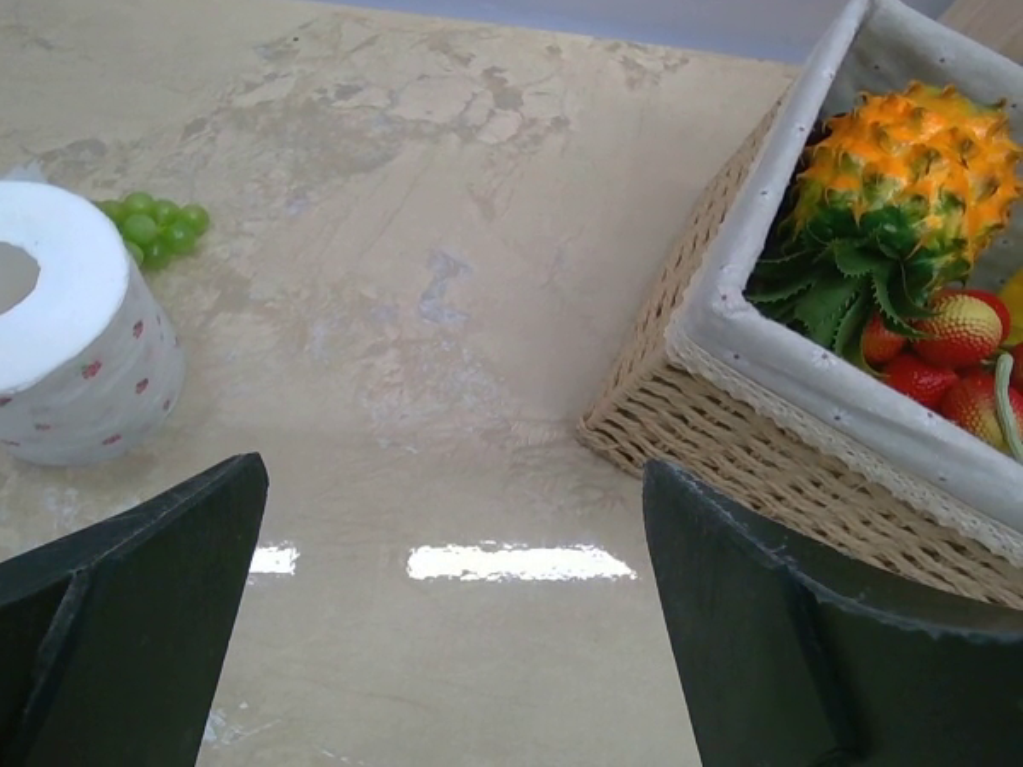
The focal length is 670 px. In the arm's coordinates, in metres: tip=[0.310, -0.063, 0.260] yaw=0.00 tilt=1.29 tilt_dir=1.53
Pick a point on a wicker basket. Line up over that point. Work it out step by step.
Wicker basket: at (657, 409)
Going straight down, the gripper lands at: (401, 598)
Gap right in the picture ≈ 0.126 m
Gap up in the picture ≈ 0.088 m
Picture right, in the arm's axes = (cos(yaw), sin(yaw)) = (cos(0.00), sin(0.00)) = (1.000, 0.000)
Picture up, in the arm's axes = (-sin(yaw), cos(yaw)) = (0.000, 1.000)
Move = gap right * picture right + gap up * picture up = 0.126 * (1.000, 0.000) + 0.088 * (0.000, 1.000) = (0.126, 0.088) m
Goal = tip + move = (0.310, -0.063) + (0.126, 0.088) = (0.436, 0.025) m
Distance to move = sqrt(0.126^2 + 0.088^2) = 0.154 m
Lined up already (within 0.02 m)? 0.154 >= 0.02, so no
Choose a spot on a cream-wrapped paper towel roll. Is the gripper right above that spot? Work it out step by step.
Cream-wrapped paper towel roll: at (58, 362)
Going straight down, the gripper lands at: (401, 598)
Gap right in the picture ≈ -0.152 m
Gap up in the picture ≈ 0.078 m
Picture right, in the arm's axes = (cos(yaw), sin(yaw)) = (cos(0.00), sin(0.00)) = (1.000, 0.000)
Picture up, in the arm's axes = (-sin(yaw), cos(yaw)) = (0.000, 1.000)
Move = gap right * picture right + gap up * picture up = -0.152 * (1.000, 0.000) + 0.078 * (0.000, 1.000) = (-0.152, 0.078) m
Goal = tip + move = (0.310, -0.063) + (-0.152, 0.078) = (0.158, 0.015) m
Distance to move = sqrt((-0.152)^2 + 0.078^2) = 0.171 m
Lined up (within 0.02 m)? 0.171 >= 0.02, so no
